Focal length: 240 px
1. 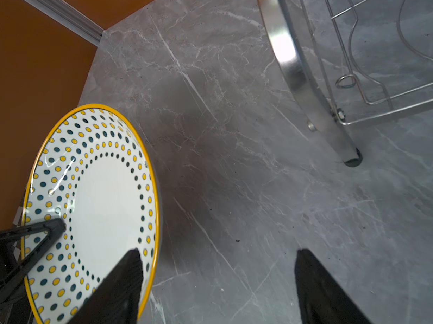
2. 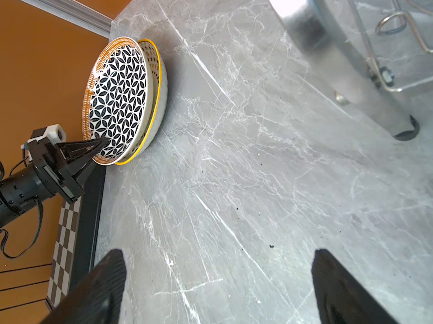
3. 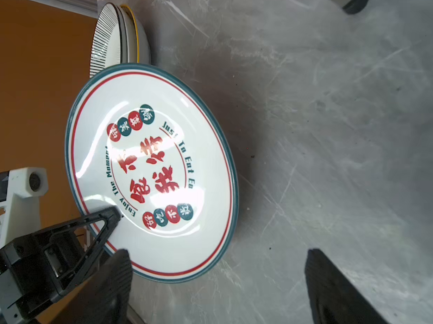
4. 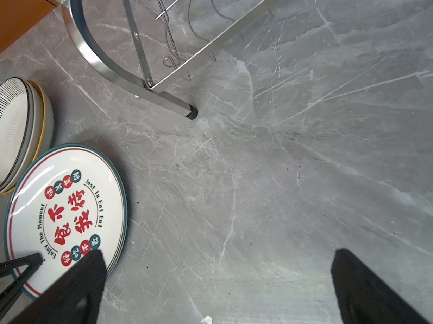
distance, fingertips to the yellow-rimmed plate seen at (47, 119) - 445 mm.
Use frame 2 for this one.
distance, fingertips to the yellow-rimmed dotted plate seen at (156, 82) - 291 mm.
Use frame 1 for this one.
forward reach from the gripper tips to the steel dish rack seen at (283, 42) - 63 mm.
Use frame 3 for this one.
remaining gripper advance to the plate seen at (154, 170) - 128 mm.
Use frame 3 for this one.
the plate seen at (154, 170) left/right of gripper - Left.
